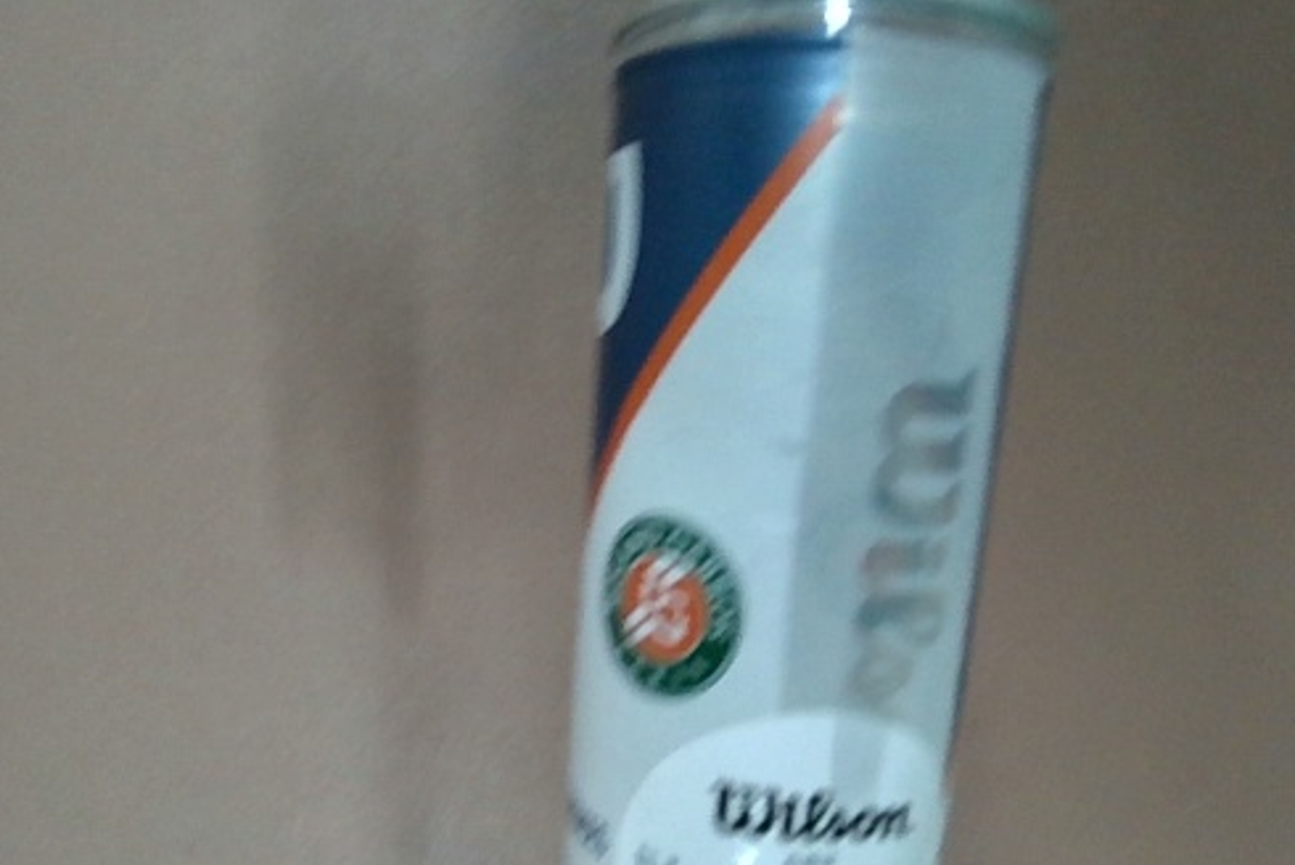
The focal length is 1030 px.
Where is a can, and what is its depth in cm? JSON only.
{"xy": [820, 165], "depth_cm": 14.7}
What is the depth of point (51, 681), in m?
0.233
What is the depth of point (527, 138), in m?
0.214
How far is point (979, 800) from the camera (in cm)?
24.9
